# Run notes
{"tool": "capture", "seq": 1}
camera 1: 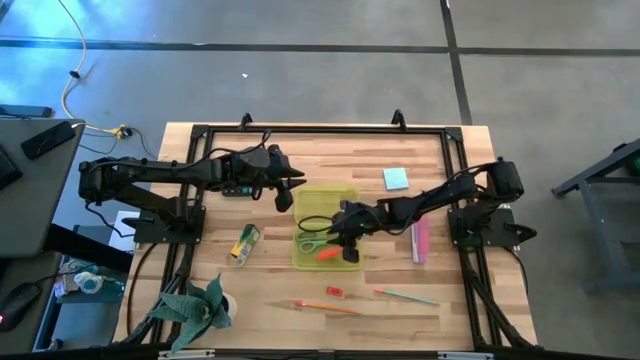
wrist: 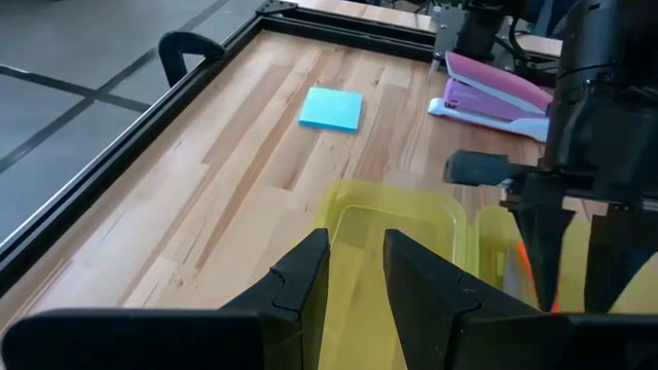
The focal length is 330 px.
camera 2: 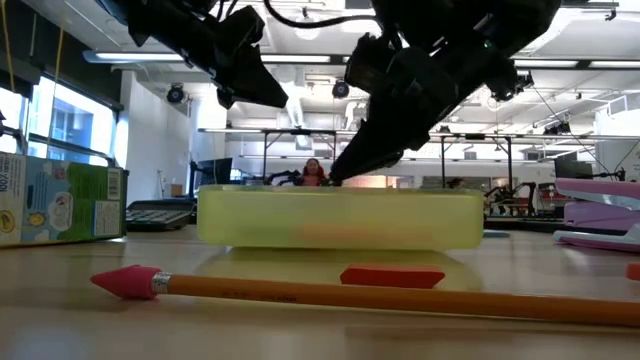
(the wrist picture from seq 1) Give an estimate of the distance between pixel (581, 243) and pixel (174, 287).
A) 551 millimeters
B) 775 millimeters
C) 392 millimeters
C)
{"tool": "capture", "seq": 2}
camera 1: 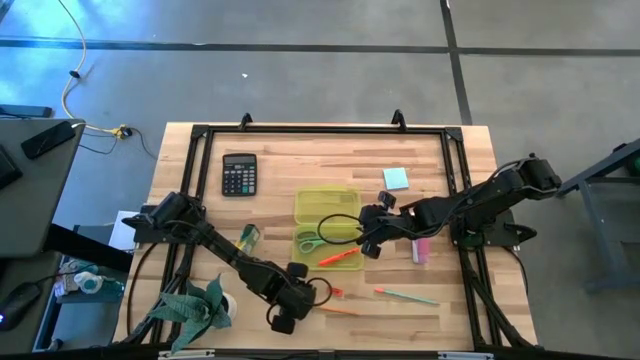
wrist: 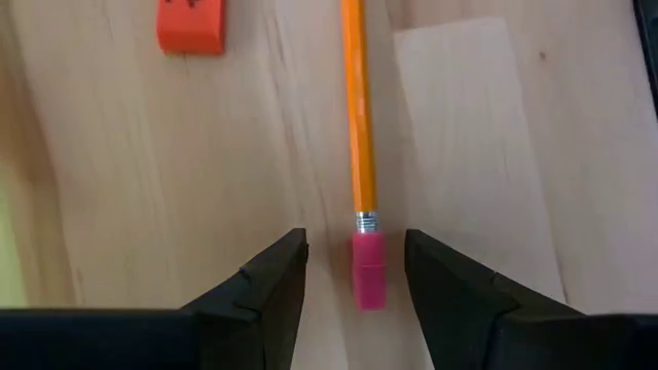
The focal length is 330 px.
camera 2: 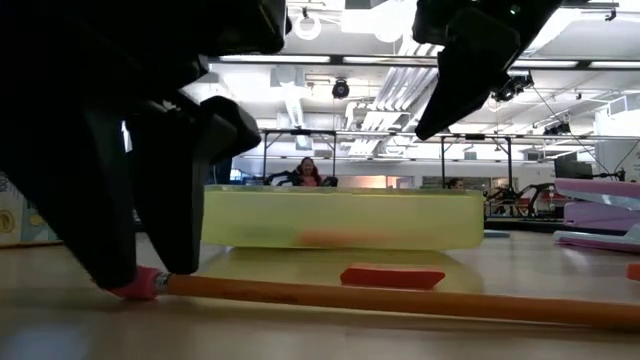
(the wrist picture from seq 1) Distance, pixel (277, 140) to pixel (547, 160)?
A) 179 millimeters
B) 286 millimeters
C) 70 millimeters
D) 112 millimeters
B)
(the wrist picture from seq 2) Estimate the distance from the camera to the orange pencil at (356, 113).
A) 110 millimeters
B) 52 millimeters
A)
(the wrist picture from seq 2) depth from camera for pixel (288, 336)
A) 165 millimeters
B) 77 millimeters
B)
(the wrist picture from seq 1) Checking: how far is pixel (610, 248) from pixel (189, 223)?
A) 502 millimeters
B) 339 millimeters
B)
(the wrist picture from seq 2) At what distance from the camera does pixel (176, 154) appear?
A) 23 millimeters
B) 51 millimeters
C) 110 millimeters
C)
